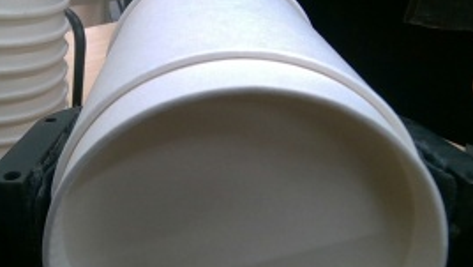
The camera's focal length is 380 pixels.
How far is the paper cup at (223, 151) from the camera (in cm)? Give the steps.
True span ≈ 5.8 cm
Endpoints: (64, 151), (415, 151)
Span in pixels = 415 − 64 = 351 px
Distance from the camera = focal length × true span / span in pixels = 380 × 5.8 / 351 = 6.3 cm
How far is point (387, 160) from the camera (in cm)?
6.3
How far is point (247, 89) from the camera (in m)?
0.06
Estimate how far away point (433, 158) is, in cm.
7.5
